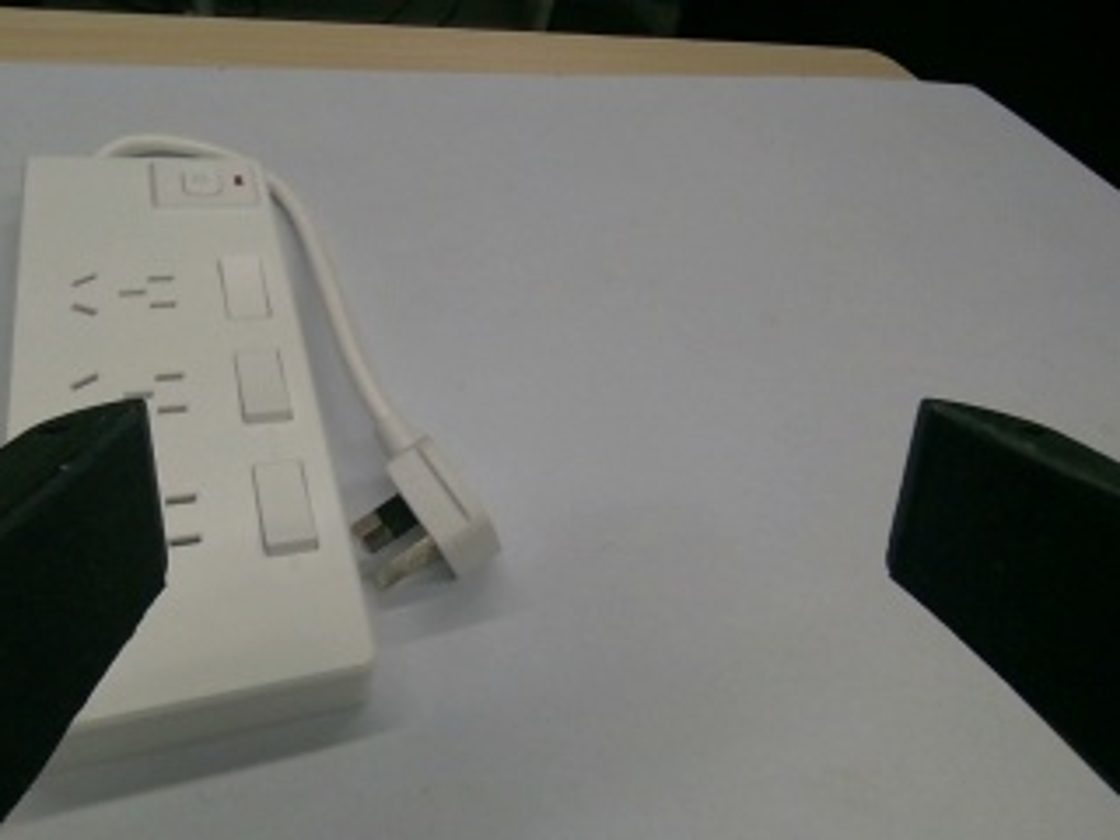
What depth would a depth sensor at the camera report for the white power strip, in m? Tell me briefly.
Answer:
From the lens, the white power strip is about 0.252 meters away.
